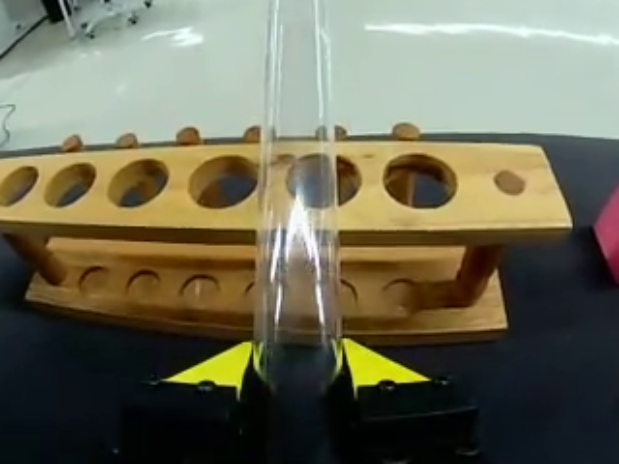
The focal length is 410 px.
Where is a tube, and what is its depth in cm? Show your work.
Pixel: (298, 325)
Opposite edges: (254, 327), (341, 327)
Span in the image = 341 - 254 = 87 px
Real span ≈ 2.0 cm
Distance = focal length × real span / span in the image = 410 × 2.0 / 87 = 9.4 cm
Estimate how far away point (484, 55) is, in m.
1.927
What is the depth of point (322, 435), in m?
0.083
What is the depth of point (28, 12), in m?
2.843
